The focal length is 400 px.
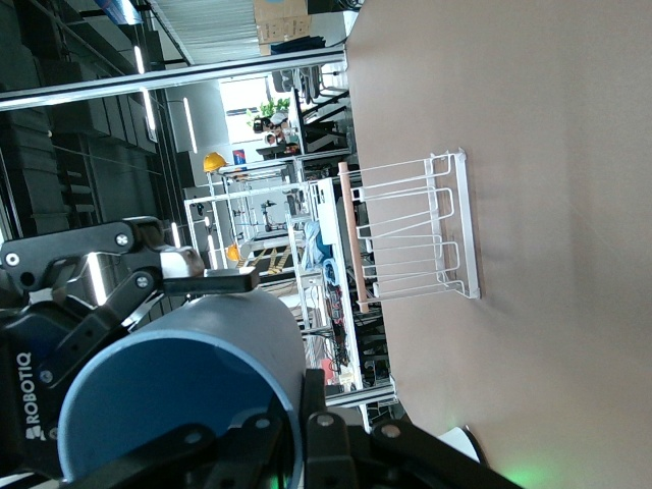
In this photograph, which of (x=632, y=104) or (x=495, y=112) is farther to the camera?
(x=495, y=112)

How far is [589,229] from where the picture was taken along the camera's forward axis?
0.371 metres

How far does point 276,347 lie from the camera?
15.2cm

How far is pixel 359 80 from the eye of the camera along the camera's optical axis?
1.194 meters

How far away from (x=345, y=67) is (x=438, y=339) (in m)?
0.951

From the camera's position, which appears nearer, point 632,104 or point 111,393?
point 111,393

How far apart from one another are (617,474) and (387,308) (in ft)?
3.201

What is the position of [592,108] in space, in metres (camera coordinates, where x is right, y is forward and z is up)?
(0.231, 0.342, 0.121)

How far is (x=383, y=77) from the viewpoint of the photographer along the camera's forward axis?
0.940 metres

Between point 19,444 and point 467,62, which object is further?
point 467,62

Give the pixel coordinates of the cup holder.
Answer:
(418, 234)

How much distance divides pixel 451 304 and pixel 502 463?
0.275 m

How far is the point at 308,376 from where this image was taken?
0.490 feet

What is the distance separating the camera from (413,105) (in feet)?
2.546

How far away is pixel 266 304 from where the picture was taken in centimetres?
19.1

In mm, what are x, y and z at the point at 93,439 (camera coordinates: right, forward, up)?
(-85, 141, -70)

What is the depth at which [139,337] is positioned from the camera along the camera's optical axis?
0.427ft

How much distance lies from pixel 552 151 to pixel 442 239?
1.133 feet
